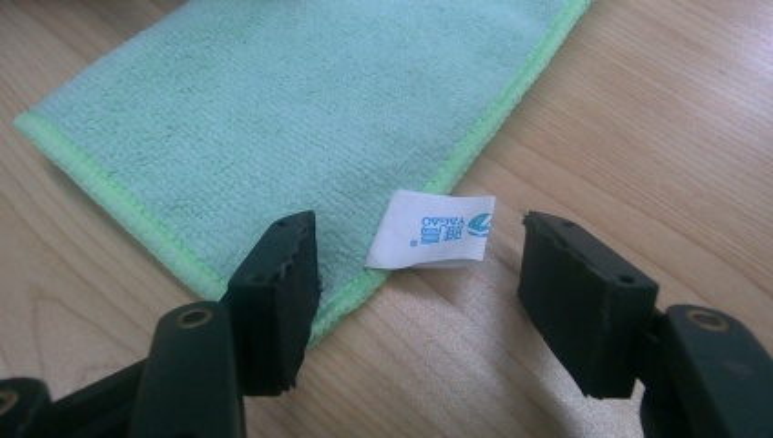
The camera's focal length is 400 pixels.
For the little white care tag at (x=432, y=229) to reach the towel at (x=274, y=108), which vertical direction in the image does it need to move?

up

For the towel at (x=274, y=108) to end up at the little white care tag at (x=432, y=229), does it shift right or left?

right

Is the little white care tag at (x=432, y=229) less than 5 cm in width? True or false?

true

